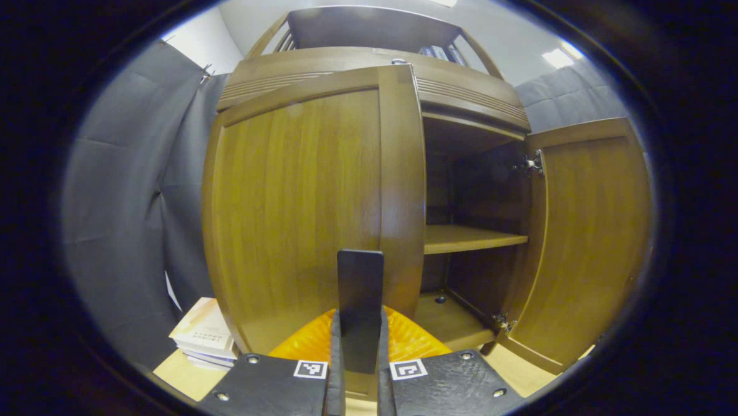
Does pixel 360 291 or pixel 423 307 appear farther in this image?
pixel 423 307

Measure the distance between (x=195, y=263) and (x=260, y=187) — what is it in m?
0.85

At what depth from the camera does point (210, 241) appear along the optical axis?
0.20 meters

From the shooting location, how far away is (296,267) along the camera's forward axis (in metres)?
0.18

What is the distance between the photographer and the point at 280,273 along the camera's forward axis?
0.18 meters

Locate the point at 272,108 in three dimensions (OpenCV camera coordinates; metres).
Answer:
(-0.103, -0.125, 0.176)

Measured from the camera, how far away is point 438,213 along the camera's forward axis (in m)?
0.68

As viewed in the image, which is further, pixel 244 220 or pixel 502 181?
pixel 502 181

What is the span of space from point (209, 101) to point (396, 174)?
3.904 feet

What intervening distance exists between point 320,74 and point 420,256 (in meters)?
0.32

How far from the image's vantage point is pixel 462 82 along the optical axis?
0.28m

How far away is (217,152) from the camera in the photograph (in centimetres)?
19.3

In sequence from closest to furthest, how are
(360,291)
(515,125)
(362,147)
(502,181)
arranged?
(360,291), (362,147), (515,125), (502,181)

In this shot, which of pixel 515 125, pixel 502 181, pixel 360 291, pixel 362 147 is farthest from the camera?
pixel 502 181

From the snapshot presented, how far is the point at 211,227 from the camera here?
7.79 inches

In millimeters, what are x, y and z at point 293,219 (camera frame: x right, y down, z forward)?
(-71, 12, 179)

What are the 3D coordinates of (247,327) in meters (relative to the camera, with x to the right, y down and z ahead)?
(-0.177, 0.200, 0.204)

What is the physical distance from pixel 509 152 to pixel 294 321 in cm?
54.1

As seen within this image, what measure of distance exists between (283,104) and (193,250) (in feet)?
2.90

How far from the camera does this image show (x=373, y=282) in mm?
109

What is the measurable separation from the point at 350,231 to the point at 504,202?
16.74 inches

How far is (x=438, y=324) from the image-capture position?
0.47 metres

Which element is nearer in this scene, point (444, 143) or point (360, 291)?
point (360, 291)
